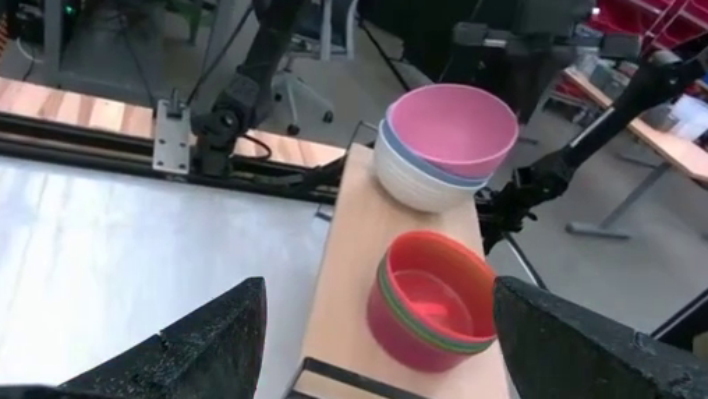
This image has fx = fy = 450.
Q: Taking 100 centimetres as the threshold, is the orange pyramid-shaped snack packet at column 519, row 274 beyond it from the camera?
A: not in this picture
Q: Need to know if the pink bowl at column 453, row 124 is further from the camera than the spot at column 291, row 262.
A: no
